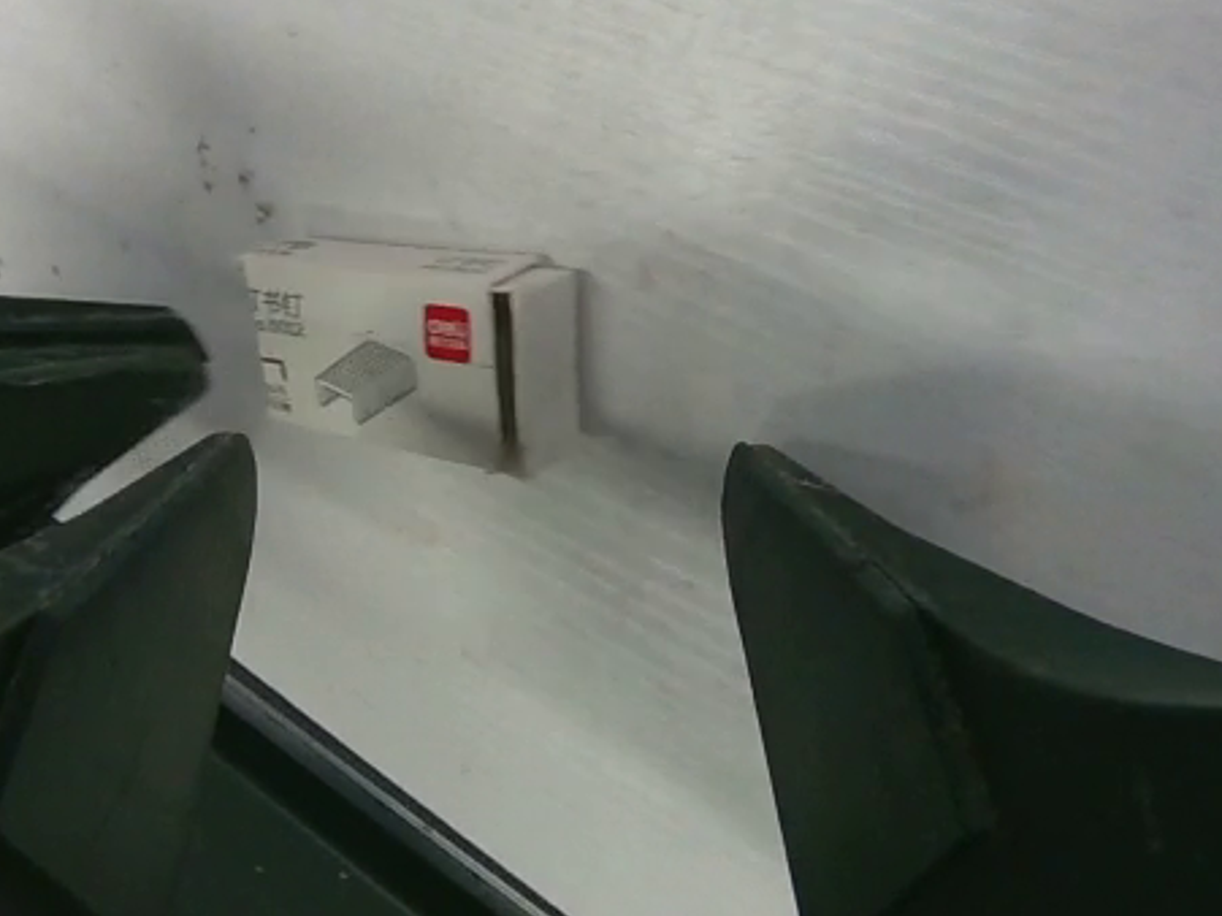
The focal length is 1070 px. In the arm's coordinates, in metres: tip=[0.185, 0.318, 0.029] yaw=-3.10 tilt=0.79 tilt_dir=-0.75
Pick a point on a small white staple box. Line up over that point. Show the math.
Small white staple box: pixel (402, 345)
Going straight down, the gripper lands at: (534, 432)
Gap right in the image ≈ -0.022 m
Gap up in the image ≈ 0.010 m
Image right, in the arm's axes = (cos(yaw), sin(yaw)) = (cos(-3.10), sin(-3.10)) = (-0.999, -0.042)
Image up, in the arm's axes = (-sin(yaw), cos(yaw)) = (0.042, -0.999)
Move = gap right · image right + gap up · image up = -0.022 · (-0.999, -0.042) + 0.010 · (0.042, -0.999) = (0.022, -0.009) m
Goal = tip + move = (0.185, 0.318) + (0.022, -0.009) = (0.207, 0.309) m
Distance to move = √(0.022² + (-0.009)²) = 0.024 m
Lined up already (within 0.02 m)? 0.024 ≥ 0.02, so no
